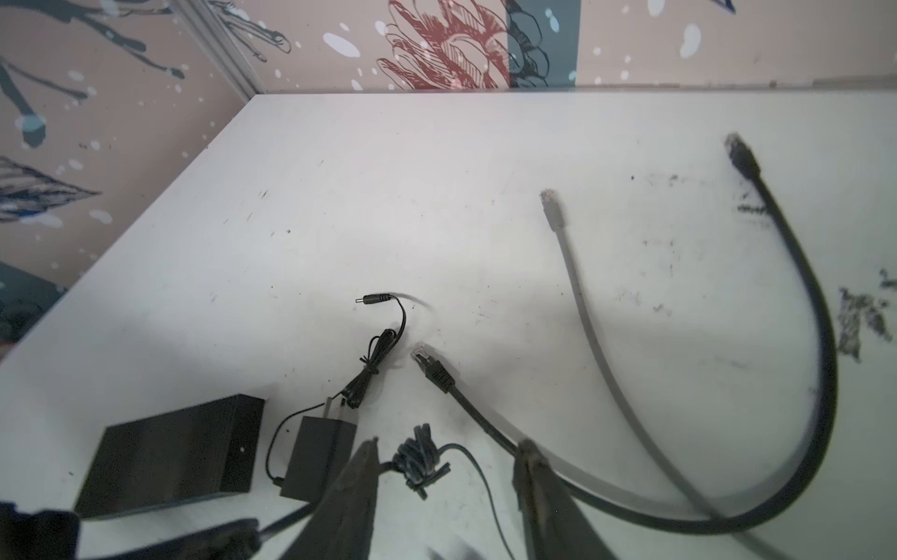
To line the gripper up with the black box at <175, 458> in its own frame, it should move 20.8 centimeters left and 14.2 centimeters down.
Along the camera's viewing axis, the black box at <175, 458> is 24.4 centimeters out.
